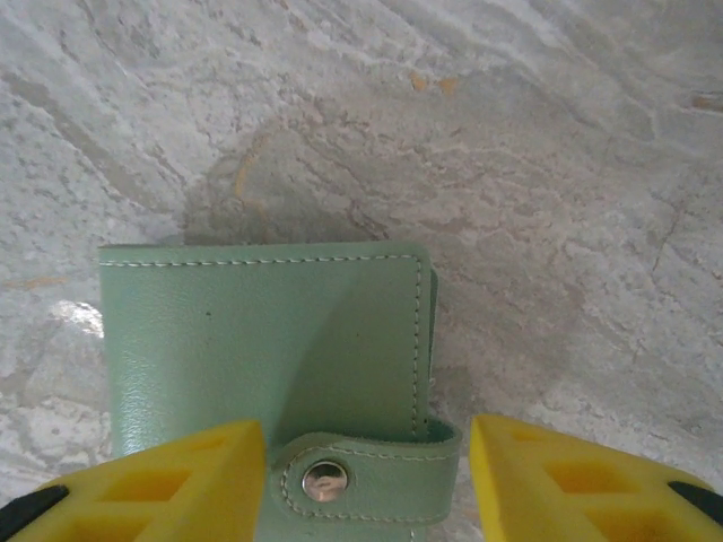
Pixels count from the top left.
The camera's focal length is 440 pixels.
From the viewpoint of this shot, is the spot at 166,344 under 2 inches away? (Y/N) N
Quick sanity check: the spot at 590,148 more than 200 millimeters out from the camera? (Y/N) N
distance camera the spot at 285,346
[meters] Approx. 0.094 meters
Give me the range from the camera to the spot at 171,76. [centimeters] Approx. 10.5 centimeters
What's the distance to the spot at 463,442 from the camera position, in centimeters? Approx. 12.4 centimeters
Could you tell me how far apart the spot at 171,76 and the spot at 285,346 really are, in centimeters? Approx. 7.0 centimeters
